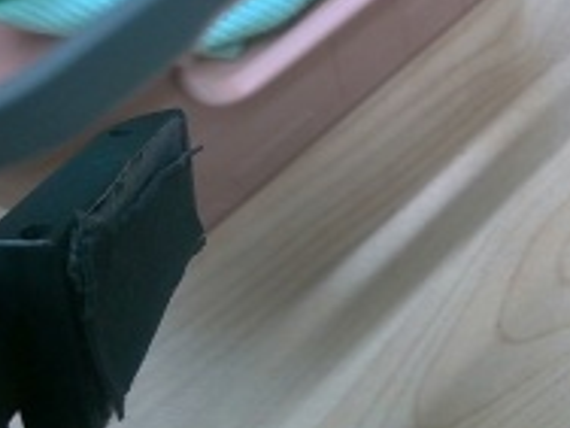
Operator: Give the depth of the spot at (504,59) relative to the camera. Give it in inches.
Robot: 7.4 inches
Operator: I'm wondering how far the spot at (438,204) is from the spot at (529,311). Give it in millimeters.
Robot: 37 millimeters
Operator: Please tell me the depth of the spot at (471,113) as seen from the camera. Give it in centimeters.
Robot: 18.5 centimeters
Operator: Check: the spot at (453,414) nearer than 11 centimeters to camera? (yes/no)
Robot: No
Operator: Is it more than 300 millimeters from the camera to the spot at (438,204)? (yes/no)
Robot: No
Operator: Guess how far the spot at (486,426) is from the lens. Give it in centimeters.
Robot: 15.4 centimeters
